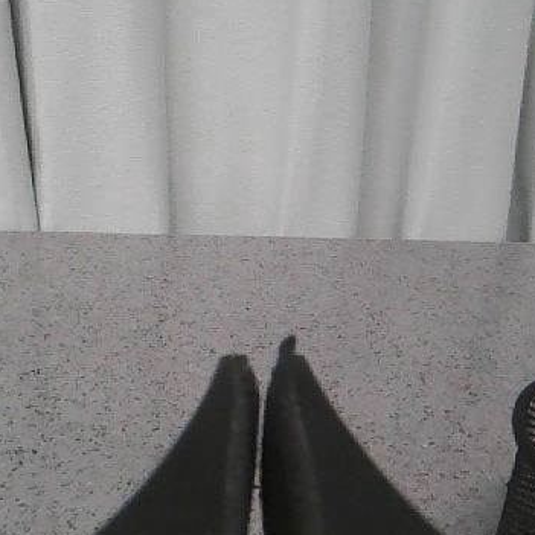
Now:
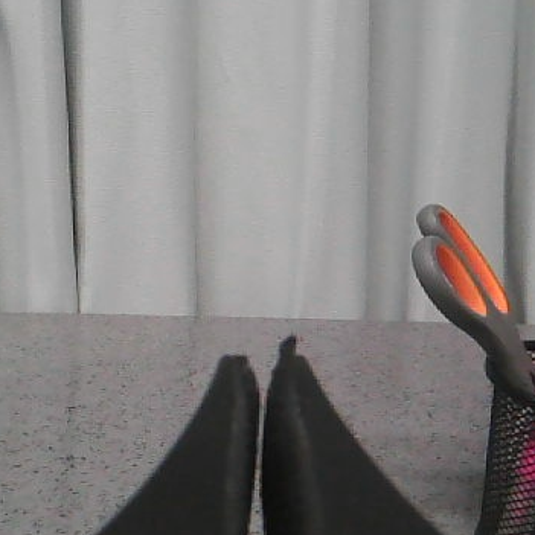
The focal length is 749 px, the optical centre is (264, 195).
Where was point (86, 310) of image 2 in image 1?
[46, 226]
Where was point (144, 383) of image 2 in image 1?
[107, 333]
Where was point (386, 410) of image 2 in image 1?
[374, 371]
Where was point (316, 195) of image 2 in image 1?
[307, 105]
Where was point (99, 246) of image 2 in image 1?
[58, 158]
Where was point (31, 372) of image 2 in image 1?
out of view
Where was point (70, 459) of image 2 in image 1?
[18, 450]
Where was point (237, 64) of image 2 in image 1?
out of view
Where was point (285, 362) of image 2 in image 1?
on the gripper
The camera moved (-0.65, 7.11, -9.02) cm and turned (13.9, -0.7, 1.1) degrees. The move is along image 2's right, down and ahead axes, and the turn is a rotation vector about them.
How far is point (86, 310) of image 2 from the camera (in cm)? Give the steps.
Match in image 1: (46, 226)
Lens distortion: small
With the camera's turn undone = (46, 226) rotated by (-13.9, 0.7, -1.1) degrees = (50, 417)
Disparity in y = 417 - 310 = 107 px
Pixels from centre = 417 - 195 = 222 px
Depth = (focal length * move down - pixels from centre * move ahead) / disparity = (749 * 7.11 - 222 * (-9.02)) / 107 = (5325.39 - (-2002.44)) / 107 = 7327.83 / 107 = 68.5 cm
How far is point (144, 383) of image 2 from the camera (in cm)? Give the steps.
Match in image 1: (107, 333)
Lens distortion: small
With the camera's turn undone = (107, 333) rotated by (-13.9, 0.7, -1.1) degrees = (109, 536)
Disparity in y = 536 - 383 = 153 px
Pixels from centre = 536 - 195 = 341 px
Depth = (focal length * move down - pixels from centre * move ahead) / disparity = (749 * 7.11 - 341 * (-9.02)) / 153 = (5325.39 - (-3075.82)) / 153 = 8401.21 / 153 = 54.9 cm
